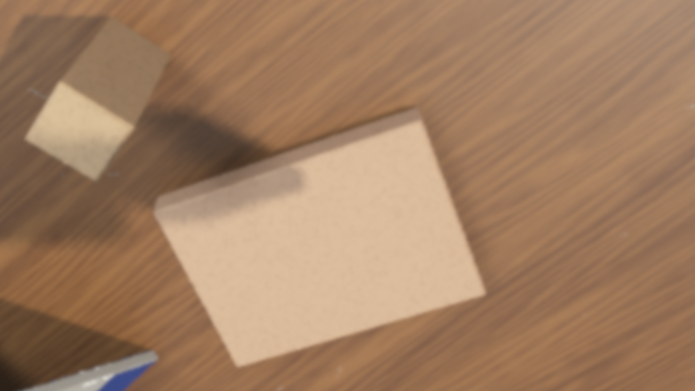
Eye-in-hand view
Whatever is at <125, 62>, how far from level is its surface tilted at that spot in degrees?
90°
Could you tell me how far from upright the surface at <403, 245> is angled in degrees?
90°
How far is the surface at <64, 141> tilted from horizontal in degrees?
0°
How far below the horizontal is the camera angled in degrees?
61°
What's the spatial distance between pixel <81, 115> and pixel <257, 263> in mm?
92 millimeters
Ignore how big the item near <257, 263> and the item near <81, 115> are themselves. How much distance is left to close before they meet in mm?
33 millimeters
